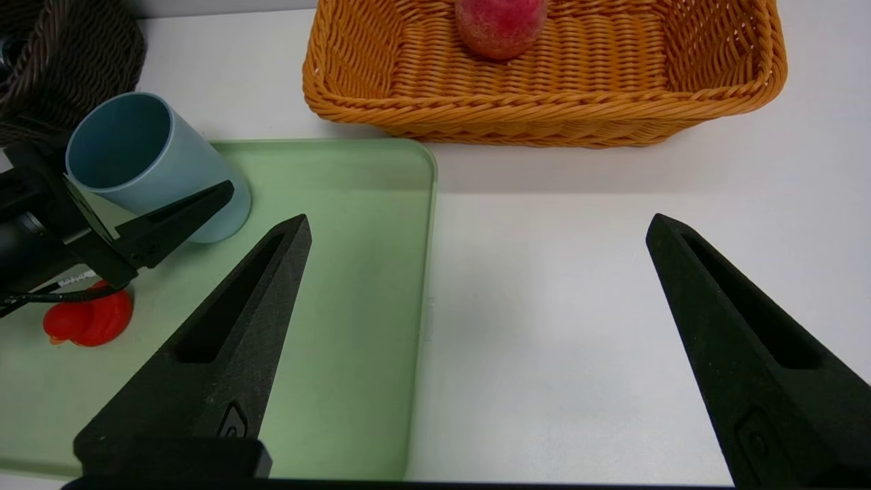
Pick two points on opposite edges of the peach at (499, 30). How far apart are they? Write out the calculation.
Physical size ~ 6.5 cm
Endpoints: (457, 30), (541, 30)
Apparent size = 541 - 457 = 84 px
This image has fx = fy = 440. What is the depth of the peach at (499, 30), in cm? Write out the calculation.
Distance = focal length * physical size / apparent size = 440 * 6.5 / 84 = 34.0 cm
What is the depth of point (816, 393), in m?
0.063
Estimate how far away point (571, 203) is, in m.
0.335
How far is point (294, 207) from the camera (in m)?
0.362
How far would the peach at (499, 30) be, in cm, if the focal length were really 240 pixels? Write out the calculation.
Distance = focal length * physical size / apparent size = 240 * 6.5 / 84 = 18.6 cm
